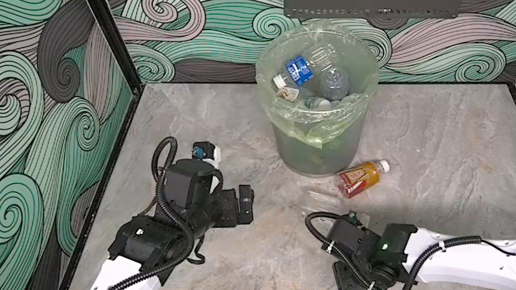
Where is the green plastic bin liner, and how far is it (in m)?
(357, 53), 0.944 m
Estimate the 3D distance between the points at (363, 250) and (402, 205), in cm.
35.2
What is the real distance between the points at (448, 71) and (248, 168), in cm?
67.5
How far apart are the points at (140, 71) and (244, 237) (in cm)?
63.7
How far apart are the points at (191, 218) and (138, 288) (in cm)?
13.1
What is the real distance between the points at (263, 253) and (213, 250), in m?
0.111
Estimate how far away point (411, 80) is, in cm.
126.4
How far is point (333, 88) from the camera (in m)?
0.926
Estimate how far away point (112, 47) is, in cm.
113.5
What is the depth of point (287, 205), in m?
0.979
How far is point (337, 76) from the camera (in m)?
0.946
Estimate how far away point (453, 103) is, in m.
1.188
